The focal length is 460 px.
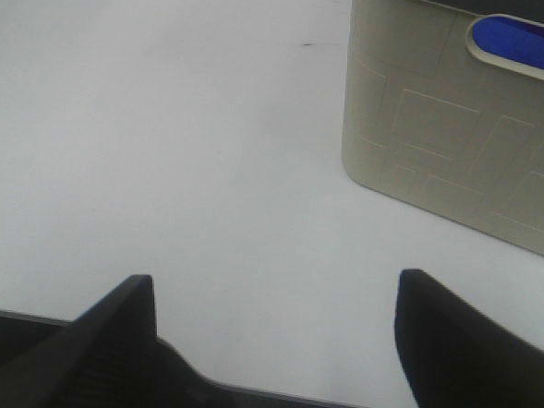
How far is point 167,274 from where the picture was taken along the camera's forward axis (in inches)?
13.98

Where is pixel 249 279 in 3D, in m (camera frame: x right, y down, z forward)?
(-0.017, 0.057, 0.355)

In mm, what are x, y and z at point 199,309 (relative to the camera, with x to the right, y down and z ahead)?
(-53, 77, 342)

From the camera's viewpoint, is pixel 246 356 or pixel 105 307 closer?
pixel 105 307

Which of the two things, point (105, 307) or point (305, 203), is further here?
point (305, 203)

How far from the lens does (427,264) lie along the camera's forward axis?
0.365 meters

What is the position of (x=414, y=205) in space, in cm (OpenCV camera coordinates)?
(12.0, 0.1, 39.2)

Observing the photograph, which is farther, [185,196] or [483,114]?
[185,196]

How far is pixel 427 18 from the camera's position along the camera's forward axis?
228 millimetres

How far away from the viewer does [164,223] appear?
14.86 inches

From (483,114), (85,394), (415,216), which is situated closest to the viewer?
(85,394)

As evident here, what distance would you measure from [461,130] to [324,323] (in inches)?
6.41

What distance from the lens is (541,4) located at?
204 mm

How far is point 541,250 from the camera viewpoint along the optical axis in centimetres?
36.1

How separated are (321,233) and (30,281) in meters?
0.225

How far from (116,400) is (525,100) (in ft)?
0.798

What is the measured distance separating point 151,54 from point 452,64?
33.3 cm

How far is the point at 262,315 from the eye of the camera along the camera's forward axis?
13.43 inches

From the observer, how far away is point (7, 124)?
1.393ft

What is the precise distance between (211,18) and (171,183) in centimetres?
22.3

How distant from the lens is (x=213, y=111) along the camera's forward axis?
1.449 ft

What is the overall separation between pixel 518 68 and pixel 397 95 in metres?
0.069

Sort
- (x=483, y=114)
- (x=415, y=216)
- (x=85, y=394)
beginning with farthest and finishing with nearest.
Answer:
(x=415, y=216)
(x=483, y=114)
(x=85, y=394)
